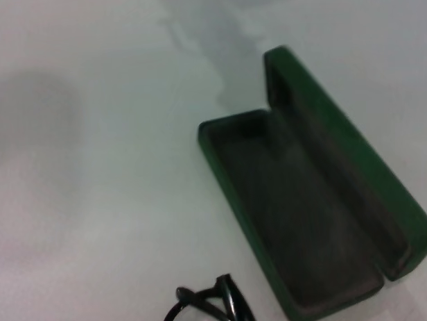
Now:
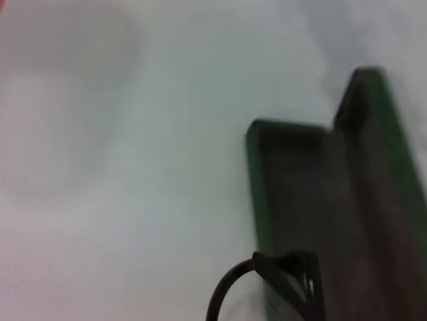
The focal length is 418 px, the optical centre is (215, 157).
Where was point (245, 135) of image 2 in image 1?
[197, 140]
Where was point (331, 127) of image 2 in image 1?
[268, 107]
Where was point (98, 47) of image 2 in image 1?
[44, 109]
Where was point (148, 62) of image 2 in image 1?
[92, 107]
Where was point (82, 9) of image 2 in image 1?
[19, 81]
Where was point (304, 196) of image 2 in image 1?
[264, 173]
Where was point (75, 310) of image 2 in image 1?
out of view
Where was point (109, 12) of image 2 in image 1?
[44, 76]
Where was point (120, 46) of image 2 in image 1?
[63, 102]
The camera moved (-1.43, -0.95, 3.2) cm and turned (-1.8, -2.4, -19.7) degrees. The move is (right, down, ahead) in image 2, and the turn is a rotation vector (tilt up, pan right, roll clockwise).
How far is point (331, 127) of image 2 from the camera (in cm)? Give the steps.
Match in image 1: (268, 107)
Lens distortion: small
Corrected for the turn = (268, 107) rotated by (1.8, 2.4, 19.7) degrees = (302, 118)
Shift in x = 302 - 331 = -29 px
Pixels from centre = 302 - 215 = 87 px
Depth = (focal length · move right - pixels from centre · move ahead) / shift = (418 · (-1.43) - 87 · 3.2) / (-29) = (-597.74 - 278.4) / (-29) = -876.14 / (-29) = 30.2 cm
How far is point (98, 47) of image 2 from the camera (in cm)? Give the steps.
Match in image 1: (44, 109)
Lens distortion: small
Corrected for the turn = (44, 109) rotated by (1.8, 2.4, 19.7) degrees = (91, 45)
Shift in x = 91 - 98 = -7 px, too small to triangulate
Estimated depth ≈ 30.6 cm
